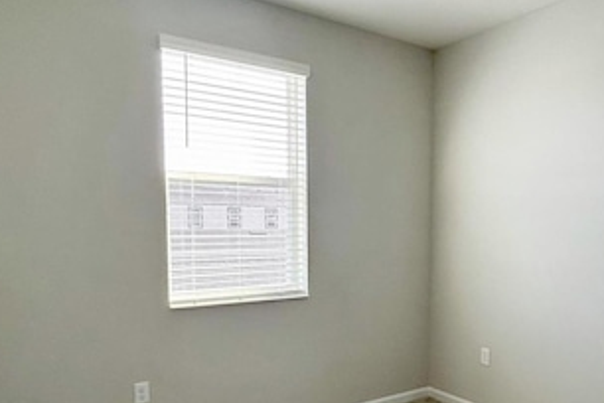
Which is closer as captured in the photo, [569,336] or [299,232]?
[569,336]

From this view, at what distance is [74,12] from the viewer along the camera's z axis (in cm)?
284

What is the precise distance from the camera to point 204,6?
3159mm

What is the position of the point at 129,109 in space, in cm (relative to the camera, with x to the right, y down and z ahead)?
(-83, -43, 293)

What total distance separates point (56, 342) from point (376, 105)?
2369 millimetres

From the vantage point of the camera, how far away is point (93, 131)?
284cm

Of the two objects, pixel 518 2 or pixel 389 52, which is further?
pixel 389 52

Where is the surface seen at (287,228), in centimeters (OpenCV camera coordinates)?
(-7, 18, 340)

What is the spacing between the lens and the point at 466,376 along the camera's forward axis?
11.7 ft

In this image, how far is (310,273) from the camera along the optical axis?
3.44m

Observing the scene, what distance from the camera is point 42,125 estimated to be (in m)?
2.74

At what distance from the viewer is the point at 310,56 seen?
3.48 meters

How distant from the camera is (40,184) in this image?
272 centimetres

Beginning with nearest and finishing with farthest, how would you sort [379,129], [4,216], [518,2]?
1. [4,216]
2. [518,2]
3. [379,129]

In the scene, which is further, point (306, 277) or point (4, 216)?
point (306, 277)

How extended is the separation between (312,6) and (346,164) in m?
0.95

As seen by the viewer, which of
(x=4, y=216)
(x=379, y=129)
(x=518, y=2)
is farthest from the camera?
(x=379, y=129)

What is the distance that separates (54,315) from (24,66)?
3.74 ft

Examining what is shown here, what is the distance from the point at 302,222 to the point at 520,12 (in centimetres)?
184

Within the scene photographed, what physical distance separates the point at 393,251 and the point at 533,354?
119 centimetres

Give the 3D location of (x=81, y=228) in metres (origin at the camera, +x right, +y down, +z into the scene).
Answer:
(-1.04, 0.15, 2.79)

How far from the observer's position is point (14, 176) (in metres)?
2.67

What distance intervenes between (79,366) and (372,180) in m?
2.06
